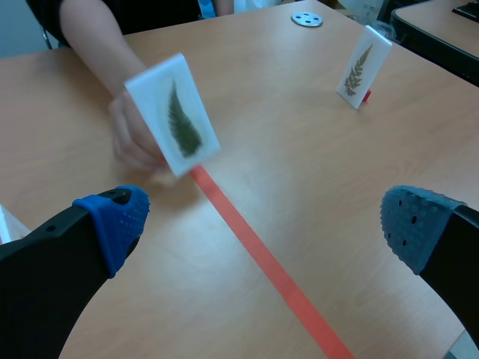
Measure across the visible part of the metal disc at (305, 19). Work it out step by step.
Real size ≈ 7.0 cm
Opposite edges: (291, 19), (322, 19)
Size in pixels = 322 - 291 = 31 px
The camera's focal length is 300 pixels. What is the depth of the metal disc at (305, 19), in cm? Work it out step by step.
Distance from the camera = focal length × real size / size in pixels = 300 × 7.0 / 31 = 67.7 cm
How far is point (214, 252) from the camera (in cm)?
30.4
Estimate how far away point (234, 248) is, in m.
0.31
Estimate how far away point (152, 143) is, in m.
0.30
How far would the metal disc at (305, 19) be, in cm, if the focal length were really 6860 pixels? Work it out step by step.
Distance from the camera = focal length × real size / size in pixels = 6860 × 7.0 / 31 = 1549.0 cm
